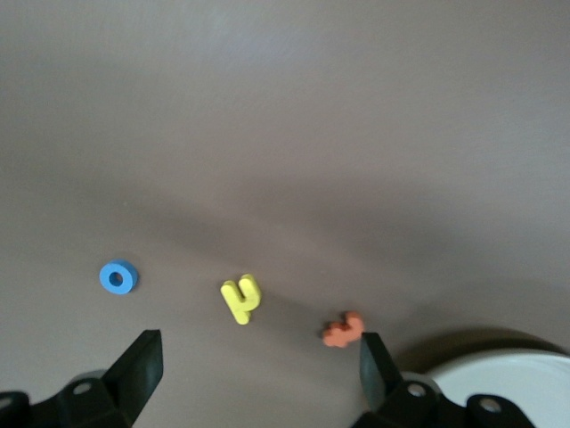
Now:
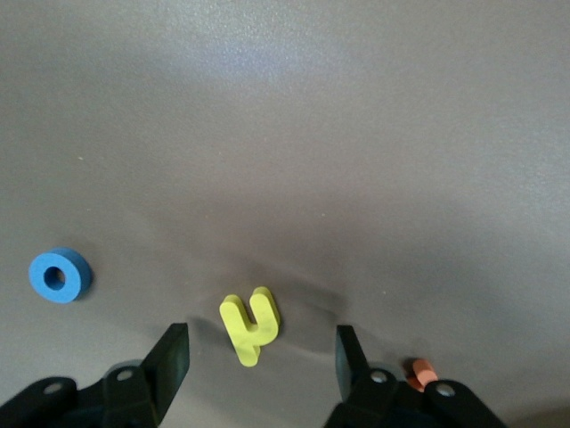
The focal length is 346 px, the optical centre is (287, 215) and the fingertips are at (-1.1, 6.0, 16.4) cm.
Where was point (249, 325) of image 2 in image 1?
[241, 298]
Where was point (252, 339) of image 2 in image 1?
[243, 307]
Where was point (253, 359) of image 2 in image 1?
[245, 319]
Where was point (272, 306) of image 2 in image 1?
[254, 285]
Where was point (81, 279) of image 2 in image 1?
[132, 278]
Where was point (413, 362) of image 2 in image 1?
[346, 313]
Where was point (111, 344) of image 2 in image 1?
[154, 317]
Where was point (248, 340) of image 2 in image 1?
[241, 308]
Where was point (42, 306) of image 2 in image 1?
[109, 297]
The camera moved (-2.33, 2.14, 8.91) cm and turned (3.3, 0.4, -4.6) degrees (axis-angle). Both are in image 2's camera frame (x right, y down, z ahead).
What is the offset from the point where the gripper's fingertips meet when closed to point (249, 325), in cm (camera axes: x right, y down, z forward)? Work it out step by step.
Match in image 1: (241, 298)
Lens distortion: small
With the camera's turn undone = (241, 298) rotated by (-3.3, -0.4, 4.6) degrees = (230, 315)
Parallax in x = 230 - 249 = -19 px
Pixels from centre = 230 - 287 = -57 px
Depth = (focal length × move right - pixels from centre × move ahead) / parallax = (346 × (-2.33) - (-57) × 8.91) / (-19) = (-806.18 - (-507.87)) / (-19) = -298.31 / (-19) = 15.7 cm
Right of the camera = (x - centre x) × depth / focal length = (249 - 287) × 15.7 / 346 = -1.7 cm
Down from the camera = (y - centre y) × depth / focal length = (325 - 215) × 15.7 / 346 = 5.0 cm
Offset = (right, down, depth) - fingertips = (-1.7, 5.0, 15.7) - (-1.1, 6.0, 16.4) = (-0.6, -1.0, -0.7) cm
Would closing now pinch that exact spot? maybe
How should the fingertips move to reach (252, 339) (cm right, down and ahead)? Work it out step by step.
Match in image 1: (243, 307)
Lens distortion: small
With the camera's turn undone = (243, 307) rotated by (-3.3, -0.4, 4.6) degrees = (232, 325)
Parallax in x = 232 - 252 = -20 px
Pixels from centre = 232 - 287 = -55 px
Depth = (focal length × move right - pixels from centre × move ahead) / parallax = (346 × (-2.33) - (-55) × 8.91) / (-20) = (-806.18 - (-490.05)) / (-20) = -316.13 / (-20) = 15.8 cm
Right of the camera = (x - centre x) × depth / focal length = (252 - 287) × 15.8 / 346 = -1.6 cm
Down from the camera = (y - centre y) × depth / focal length = (339 - 215) × 15.8 / 346 = 5.7 cm
Offset = (right, down, depth) - fingertips = (-1.6, 5.7, 15.8) - (-1.1, 6.0, 16.4) = (-0.5, -0.3, -0.6) cm
Would closing now pinch that exact spot? yes
